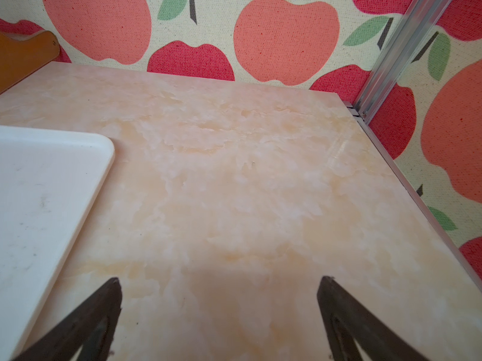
To bring the tool in line with the white tray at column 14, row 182, nudge it left.
Ignoring sideways offset, the white tray is ahead of the fingertips along the gripper's axis by 110 mm.
